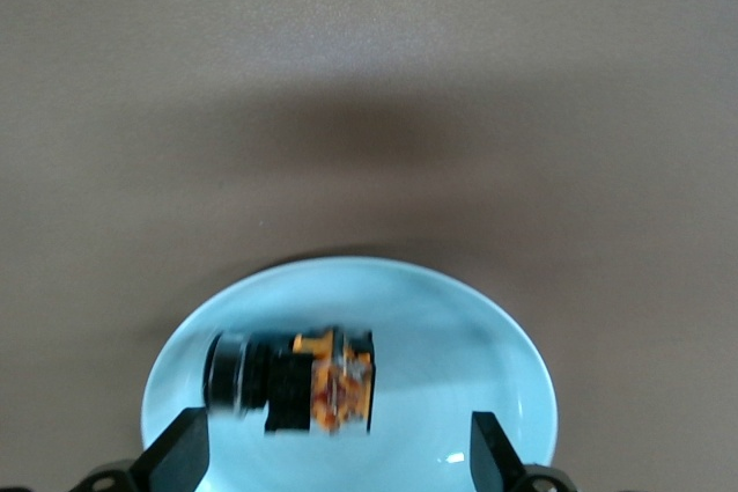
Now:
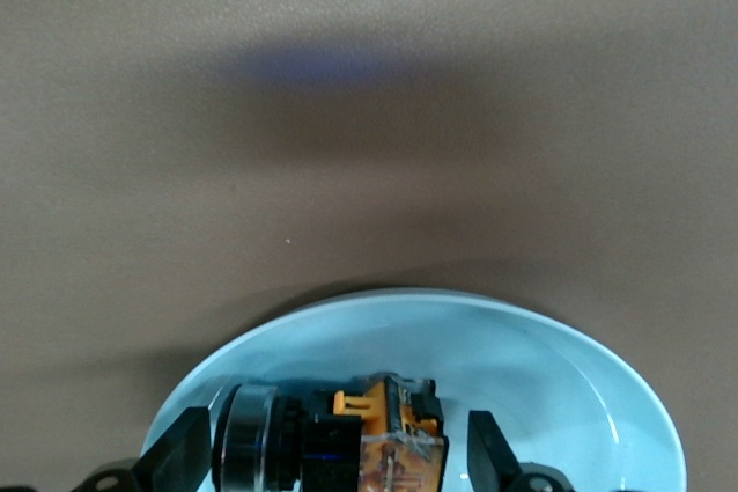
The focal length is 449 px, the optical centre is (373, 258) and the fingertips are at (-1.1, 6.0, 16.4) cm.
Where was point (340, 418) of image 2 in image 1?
[297, 354]
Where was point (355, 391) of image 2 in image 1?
[310, 335]
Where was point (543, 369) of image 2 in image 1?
[454, 323]
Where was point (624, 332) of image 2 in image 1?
[515, 296]
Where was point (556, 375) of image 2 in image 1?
[465, 328]
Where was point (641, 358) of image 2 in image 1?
[527, 316]
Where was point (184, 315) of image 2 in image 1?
[177, 281]
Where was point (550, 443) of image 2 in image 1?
[462, 384]
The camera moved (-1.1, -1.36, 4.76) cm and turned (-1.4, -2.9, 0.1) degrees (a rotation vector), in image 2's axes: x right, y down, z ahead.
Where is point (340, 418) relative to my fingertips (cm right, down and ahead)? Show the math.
Same point in image 1: (297, 354)
Lens distortion: small
Corrected for the turn = (297, 354) rotated by (1.4, 2.9, -0.1) degrees = (321, 342)
Disparity in y = 342 - 418 = -76 px
Pixels from centre = 342 - 258 = 84 px
Depth = (focal length · move down - pixels from centre · move ahead) / disparity = (449 · (-1.36) - 84 · 4.76) / (-76) = (-610.64 - 399.84) / (-76) = -1010.48 / (-76) = 13.3 cm
Right of the camera = (x - centre x) · depth / focal length = (340 - 373) · 13.3 / 449 = -1.0 cm
Down from the camera = (y - centre y) · depth / focal length = (418 - 258) · 13.3 / 449 = 4.7 cm
Offset = (right, down, depth) - fingertips = (-1.0, 4.7, 13.3) - (-1.1, 6.0, 16.4) = (0.1, -1.3, -3.1) cm
Would the fingertips close on that exact spot? maybe
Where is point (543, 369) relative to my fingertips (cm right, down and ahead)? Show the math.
Same point in image 1: (454, 323)
Lens distortion: small
Corrected for the turn = (454, 323) rotated by (1.4, 2.9, -0.1) degrees = (478, 312)
Disparity in x = 478 - 543 = -65 px
Pixels from centre = 478 - 373 = 105 px
Depth = (focal length · move right - pixels from centre · move ahead) / disparity = (449 · (-1.1) - 105 · 4.76) / (-65) = (-493.9 - 499.8) / (-65) = -993.7 / (-65) = 15.3 cm
Right of the camera = (x - centre x) · depth / focal length = (543 - 373) · 15.3 / 449 = 5.8 cm
Down from the camera = (y - centre y) · depth / focal length = (369 - 258) · 15.3 / 449 = 3.8 cm
Offset = (right, down, depth) - fingertips = (5.8, 3.8, 15.3) - (-1.1, 6.0, 16.4) = (6.9, -2.2, -1.1) cm
Would the fingertips close on that exact spot? no
